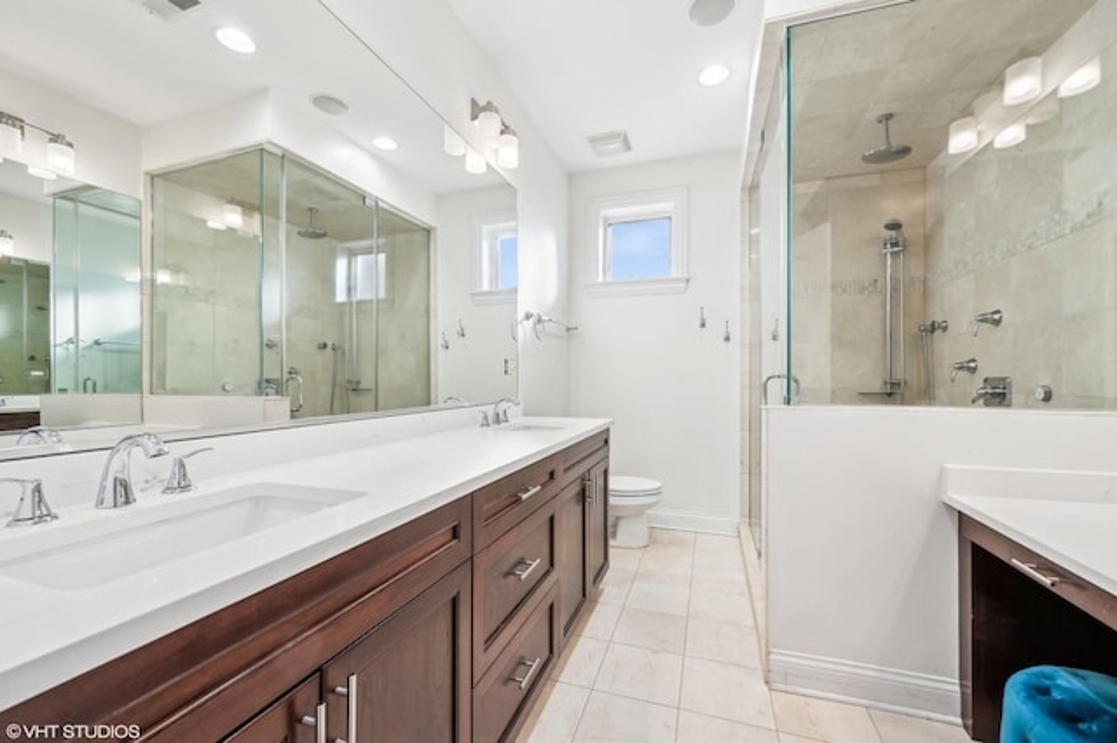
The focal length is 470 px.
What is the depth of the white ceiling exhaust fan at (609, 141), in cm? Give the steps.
Edge pixels: (590, 147), (630, 140)
True size: about 26.3 cm
Size in the image = sqrt((630 - 590)^2 + (147 - 140)^2) = 41 px
Depth = focal length * true size / size in the image = 470 * 26.3 / 41 = 301.5 cm
